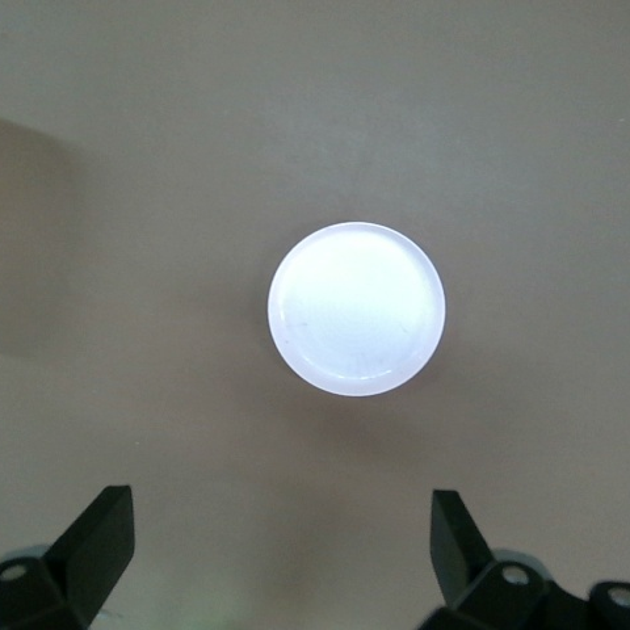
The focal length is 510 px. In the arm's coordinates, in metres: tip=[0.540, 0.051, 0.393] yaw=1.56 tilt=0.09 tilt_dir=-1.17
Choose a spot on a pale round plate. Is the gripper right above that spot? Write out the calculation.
Pale round plate: pixel (357, 302)
Where the gripper would land: (336, 317)
Gap right in the picture: about 0.024 m
Gap up in the picture: about 0.016 m
Picture right, in the arm's axes = (cos(yaw), sin(yaw)) = (cos(1.56), sin(1.56)) = (0.011, 1.000)
Picture up, in the arm's axes = (-sin(yaw), cos(yaw)) = (-1.000, 0.011)
Move = gap right * picture right + gap up * picture up = 0.024 * (0.011, 1.000) + 0.016 * (-1.000, 0.011) = (-0.016, 0.024) m
Goal = tip + move = (0.540, 0.051) + (-0.016, 0.024) = (0.524, 0.075) m
Length of the move = sqrt((-0.016)^2 + 0.024^2) = 0.029 m
Lined up (within 0.02 m)? 0.029 >= 0.02, so no
